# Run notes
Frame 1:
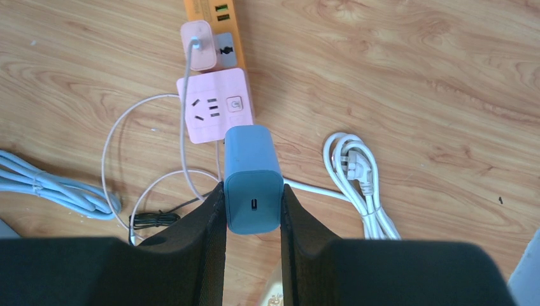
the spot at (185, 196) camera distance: 35.4 cm
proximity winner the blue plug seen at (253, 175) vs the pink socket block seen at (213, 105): the blue plug
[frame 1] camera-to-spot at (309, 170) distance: 34.7 cm
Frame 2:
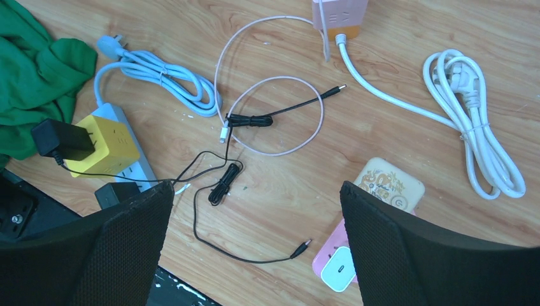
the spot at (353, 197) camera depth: 12.6 cm
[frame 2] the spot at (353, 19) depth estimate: 31.9 cm
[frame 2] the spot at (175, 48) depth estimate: 41.6 cm
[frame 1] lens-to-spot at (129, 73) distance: 31.9 cm
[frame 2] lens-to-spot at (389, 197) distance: 25.3 cm
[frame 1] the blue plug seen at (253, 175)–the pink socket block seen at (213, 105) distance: 13.4 cm
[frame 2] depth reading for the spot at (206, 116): 38.8 cm
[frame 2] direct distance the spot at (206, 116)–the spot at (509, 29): 39.8 cm
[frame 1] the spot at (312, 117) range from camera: 33.2 cm
